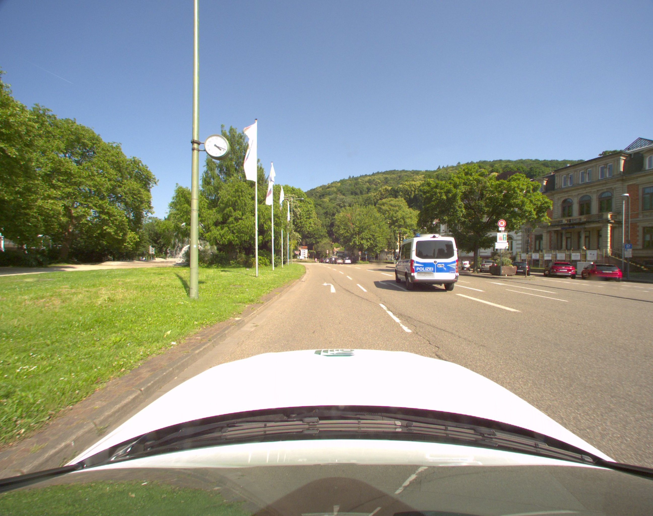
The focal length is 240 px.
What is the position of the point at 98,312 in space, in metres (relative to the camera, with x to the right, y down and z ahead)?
(-4.92, 1.17, 5.17)

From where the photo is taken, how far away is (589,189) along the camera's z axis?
30012 mm

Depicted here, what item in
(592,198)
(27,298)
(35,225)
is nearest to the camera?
(27,298)

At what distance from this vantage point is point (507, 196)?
1966 cm

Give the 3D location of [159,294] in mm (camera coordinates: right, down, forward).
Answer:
(-5157, 1126, 7330)

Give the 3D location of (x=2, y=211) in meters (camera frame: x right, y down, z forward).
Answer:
(-25.52, -3.45, 18.97)

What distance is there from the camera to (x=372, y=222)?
62.2 m

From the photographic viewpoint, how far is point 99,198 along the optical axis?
33.4m

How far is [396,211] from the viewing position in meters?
79.1

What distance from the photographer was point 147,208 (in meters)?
40.2

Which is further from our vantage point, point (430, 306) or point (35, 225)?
point (35, 225)

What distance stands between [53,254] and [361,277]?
45.3 m

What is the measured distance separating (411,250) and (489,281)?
29.1 feet

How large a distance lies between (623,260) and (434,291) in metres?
30.6

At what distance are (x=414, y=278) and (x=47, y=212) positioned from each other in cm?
3253

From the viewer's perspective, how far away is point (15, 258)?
24.5m

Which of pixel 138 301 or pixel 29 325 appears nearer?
pixel 29 325

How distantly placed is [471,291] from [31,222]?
34.2 m

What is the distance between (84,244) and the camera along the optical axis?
43354mm

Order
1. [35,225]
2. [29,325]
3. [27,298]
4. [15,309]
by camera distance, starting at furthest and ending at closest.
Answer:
[35,225] > [27,298] > [15,309] > [29,325]

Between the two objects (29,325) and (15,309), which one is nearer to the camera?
(29,325)

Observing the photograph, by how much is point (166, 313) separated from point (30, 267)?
3226cm

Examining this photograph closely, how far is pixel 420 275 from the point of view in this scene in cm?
997
